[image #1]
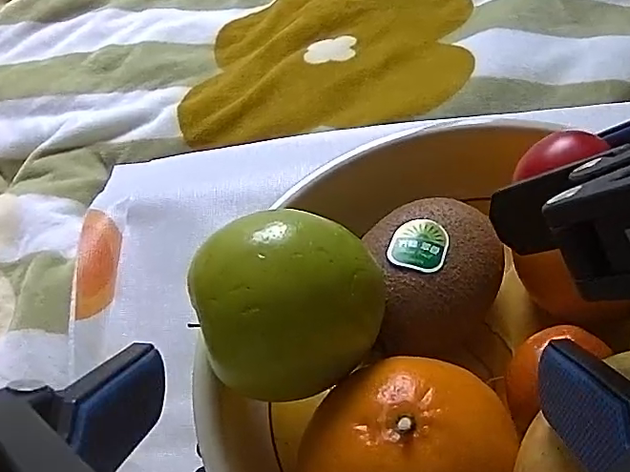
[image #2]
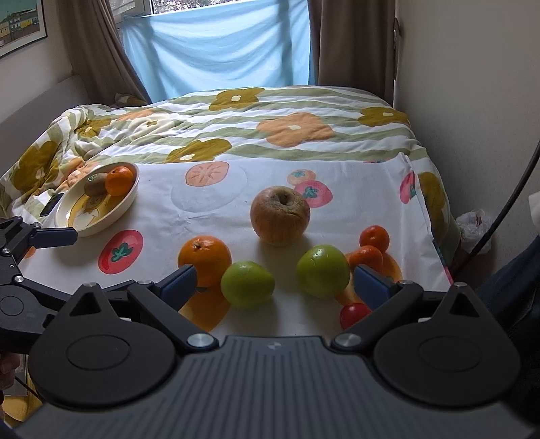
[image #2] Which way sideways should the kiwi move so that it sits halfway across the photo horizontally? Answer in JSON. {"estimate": "right"}
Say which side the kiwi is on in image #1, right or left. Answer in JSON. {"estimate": "right"}
